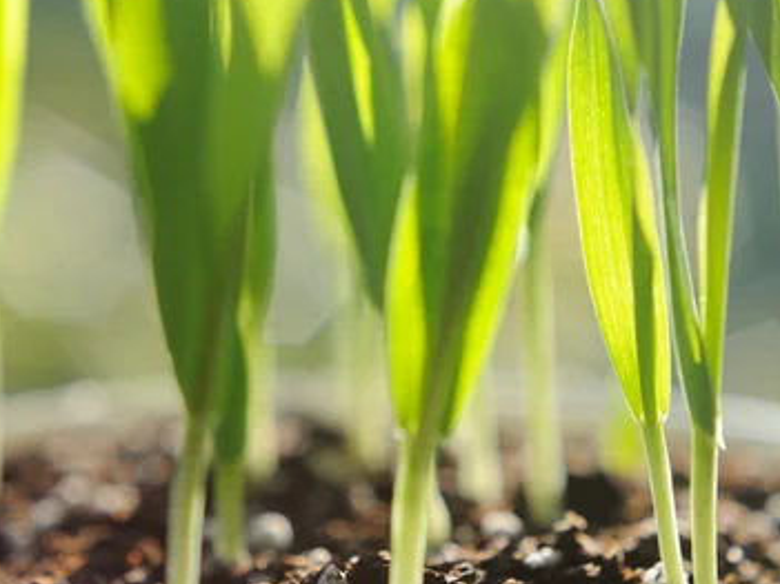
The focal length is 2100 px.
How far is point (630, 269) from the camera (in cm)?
15.7
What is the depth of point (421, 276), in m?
0.147
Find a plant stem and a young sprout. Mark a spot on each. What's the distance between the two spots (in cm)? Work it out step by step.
Plant stem: pixel (541, 389), depth ≈ 20.6 cm
Young sprout: pixel (627, 256), depth ≈ 15.6 cm
Gap in the image plane ≈ 1.4 cm
Depth gap = 20.6 - 15.6 = 5.0 cm
Total distance = √(gap in the image plane² + depth gap²) = √(1.4² + 5.0²) = 5.2 cm
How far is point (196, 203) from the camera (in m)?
0.143
